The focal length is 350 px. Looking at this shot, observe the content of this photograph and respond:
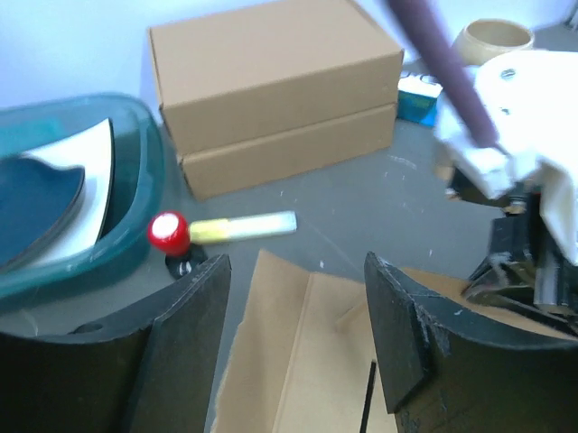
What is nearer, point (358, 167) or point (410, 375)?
point (410, 375)

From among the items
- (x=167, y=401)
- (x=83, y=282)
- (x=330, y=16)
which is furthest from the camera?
(x=330, y=16)

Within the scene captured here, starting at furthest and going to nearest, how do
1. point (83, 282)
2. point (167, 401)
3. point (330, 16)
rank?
point (330, 16) > point (83, 282) > point (167, 401)

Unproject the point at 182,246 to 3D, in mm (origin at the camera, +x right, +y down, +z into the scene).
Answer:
(-101, 27, 322)

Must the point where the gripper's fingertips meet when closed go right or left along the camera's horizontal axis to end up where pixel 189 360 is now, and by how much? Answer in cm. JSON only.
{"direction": "left", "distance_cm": 3.0}

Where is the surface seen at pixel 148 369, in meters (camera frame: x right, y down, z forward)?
(-0.030, 0.031, 0.072)

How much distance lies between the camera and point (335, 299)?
333mm

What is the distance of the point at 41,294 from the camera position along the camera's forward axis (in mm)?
356

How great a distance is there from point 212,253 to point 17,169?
0.764ft

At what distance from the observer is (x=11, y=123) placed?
42.4 centimetres

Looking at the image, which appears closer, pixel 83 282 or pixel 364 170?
pixel 83 282

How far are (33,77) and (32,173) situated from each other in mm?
157

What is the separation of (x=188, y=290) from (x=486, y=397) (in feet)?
0.255

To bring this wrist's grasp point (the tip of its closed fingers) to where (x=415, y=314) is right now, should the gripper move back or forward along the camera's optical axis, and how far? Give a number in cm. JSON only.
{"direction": "back", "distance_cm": 6.3}

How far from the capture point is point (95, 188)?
0.377m

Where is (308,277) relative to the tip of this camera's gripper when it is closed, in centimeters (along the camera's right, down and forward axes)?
(1.3, 3.9, 19.3)

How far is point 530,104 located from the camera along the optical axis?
4.56 inches

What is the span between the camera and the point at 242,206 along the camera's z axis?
415 millimetres

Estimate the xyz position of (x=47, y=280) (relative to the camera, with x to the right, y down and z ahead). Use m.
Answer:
(-0.203, 0.052, 0.288)

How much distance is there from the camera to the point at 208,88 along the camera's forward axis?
34.7cm

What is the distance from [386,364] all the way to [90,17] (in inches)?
19.71

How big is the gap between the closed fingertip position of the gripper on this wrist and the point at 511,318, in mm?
169

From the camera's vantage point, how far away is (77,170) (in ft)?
1.199

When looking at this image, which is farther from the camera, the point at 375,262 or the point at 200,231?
the point at 200,231

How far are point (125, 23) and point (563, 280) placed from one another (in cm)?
50.9

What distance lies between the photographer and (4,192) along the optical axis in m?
0.366
